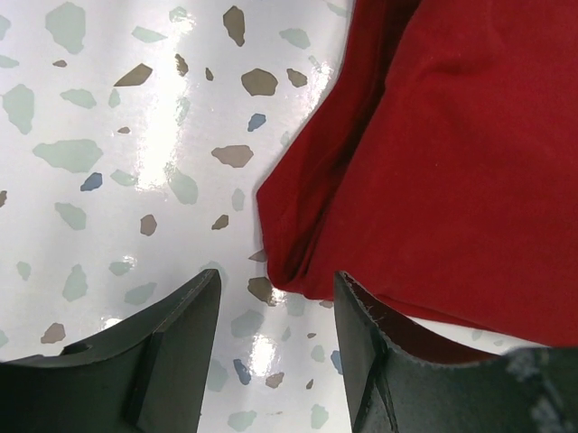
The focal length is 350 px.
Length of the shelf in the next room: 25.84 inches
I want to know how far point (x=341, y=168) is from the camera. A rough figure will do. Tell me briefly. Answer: 19 centimeters or so.
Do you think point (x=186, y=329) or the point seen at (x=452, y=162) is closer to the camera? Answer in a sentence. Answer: It's point (x=186, y=329).
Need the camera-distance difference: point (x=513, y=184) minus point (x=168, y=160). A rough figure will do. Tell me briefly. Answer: Approximately 3 centimeters.
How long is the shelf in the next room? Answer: 25.84 inches
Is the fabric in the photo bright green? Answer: No, it's red.
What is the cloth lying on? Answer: The cloth is lying on a white surface with grey, green and brown speckles.
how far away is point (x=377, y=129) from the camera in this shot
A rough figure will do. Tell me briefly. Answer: 18 centimeters, roughly.
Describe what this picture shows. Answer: A piece of dark red cloth lies on a white speckled surface, with two black gripper fingers reaching in from the bottom.
